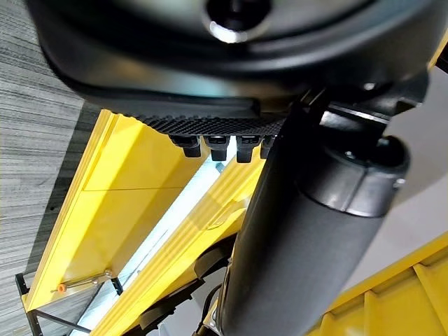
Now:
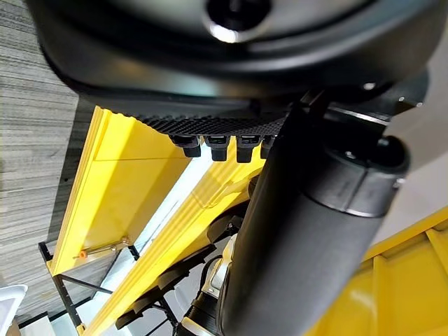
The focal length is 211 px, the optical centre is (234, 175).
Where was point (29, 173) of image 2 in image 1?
[15, 202]
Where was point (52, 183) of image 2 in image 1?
[37, 212]
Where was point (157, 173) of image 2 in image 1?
[146, 202]
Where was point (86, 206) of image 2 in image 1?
[70, 236]
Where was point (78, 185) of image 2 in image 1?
[64, 214]
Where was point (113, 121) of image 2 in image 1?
[105, 153]
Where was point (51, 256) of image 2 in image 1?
[27, 289]
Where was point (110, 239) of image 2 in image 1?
[93, 271]
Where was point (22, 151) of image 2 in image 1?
[10, 179]
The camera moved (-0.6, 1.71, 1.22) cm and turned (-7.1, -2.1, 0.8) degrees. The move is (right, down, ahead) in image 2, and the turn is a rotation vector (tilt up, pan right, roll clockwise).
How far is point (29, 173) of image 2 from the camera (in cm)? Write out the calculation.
In image 1: (15, 202)
Lens distortion: small
Corrected for the turn = (15, 202) rotated by (7.1, 2.1, -0.8) degrees = (32, 178)
Disparity in y = 178 - 173 = 5 px, too small to triangulate
Estimated depth ~ 78.6 cm
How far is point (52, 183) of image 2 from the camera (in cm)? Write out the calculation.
In image 1: (37, 212)
Lens distortion: small
Corrected for the turn = (37, 212) rotated by (7.1, 2.1, -0.8) degrees = (54, 187)
Disparity in y = 187 - 183 = 4 px, too small to triangulate
Estimated depth ~ 88.1 cm
